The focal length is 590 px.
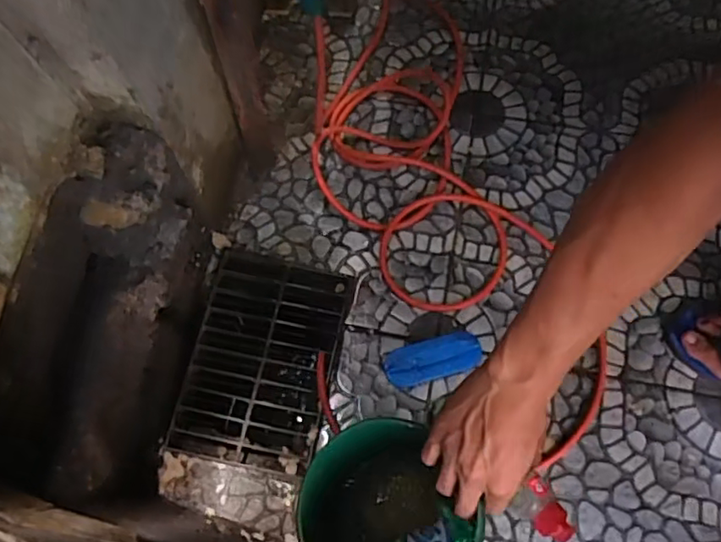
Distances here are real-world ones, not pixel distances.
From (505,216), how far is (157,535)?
637 millimetres

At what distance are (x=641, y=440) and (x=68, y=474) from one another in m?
0.712

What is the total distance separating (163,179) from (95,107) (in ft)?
0.342

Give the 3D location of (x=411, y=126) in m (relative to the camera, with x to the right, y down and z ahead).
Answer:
(0.087, -0.244, 1.002)

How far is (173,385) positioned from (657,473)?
0.667m

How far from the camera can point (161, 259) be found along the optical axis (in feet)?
2.428

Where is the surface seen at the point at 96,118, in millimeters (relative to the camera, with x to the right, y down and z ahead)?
(-296, -171, 661)

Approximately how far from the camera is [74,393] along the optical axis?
0.665 metres

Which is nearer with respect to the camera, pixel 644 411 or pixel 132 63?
pixel 132 63

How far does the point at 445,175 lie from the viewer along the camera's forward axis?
93.0 centimetres

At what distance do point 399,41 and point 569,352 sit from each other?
2.559ft

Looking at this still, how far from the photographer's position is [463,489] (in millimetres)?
508

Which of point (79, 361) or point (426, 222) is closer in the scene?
point (79, 361)

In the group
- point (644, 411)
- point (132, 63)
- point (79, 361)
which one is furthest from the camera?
point (644, 411)

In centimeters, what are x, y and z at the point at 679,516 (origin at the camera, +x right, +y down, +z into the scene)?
(40.8, 31.3, 75.5)

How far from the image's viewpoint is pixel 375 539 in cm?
66.8

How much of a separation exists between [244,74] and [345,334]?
38.6 centimetres

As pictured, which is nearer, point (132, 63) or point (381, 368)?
point (132, 63)

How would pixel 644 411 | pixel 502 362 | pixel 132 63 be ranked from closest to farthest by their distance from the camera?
pixel 502 362 → pixel 132 63 → pixel 644 411

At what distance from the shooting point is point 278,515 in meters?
0.775

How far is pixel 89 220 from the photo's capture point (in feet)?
2.186

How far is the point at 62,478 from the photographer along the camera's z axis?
0.652 meters

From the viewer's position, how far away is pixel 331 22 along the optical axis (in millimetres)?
1080
